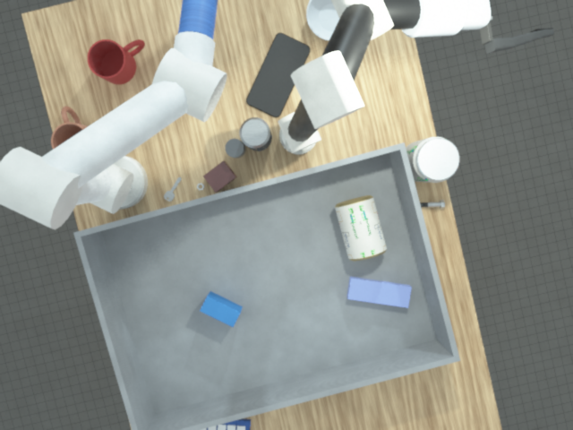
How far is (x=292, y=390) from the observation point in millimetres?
1124

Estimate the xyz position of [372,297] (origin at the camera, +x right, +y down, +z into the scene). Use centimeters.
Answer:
(16.5, 16.0, 116.0)

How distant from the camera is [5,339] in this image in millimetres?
2090

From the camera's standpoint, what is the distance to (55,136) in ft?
3.503

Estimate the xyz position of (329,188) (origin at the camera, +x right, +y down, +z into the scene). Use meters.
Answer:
(0.084, -0.051, 1.168)

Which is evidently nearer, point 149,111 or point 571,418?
point 149,111

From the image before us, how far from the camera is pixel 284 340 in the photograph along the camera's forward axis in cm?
118.8

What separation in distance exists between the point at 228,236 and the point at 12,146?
1.226 meters

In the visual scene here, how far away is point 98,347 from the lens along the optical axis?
2.090 m

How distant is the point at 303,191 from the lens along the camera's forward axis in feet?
3.835

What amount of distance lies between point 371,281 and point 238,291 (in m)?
0.259

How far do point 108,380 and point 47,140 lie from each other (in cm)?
85.3

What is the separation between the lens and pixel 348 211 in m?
1.101

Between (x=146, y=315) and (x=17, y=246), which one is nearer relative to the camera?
(x=146, y=315)

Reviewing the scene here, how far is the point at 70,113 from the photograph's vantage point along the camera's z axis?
111.8cm

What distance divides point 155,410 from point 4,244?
3.797 ft

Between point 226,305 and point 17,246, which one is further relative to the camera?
point 17,246
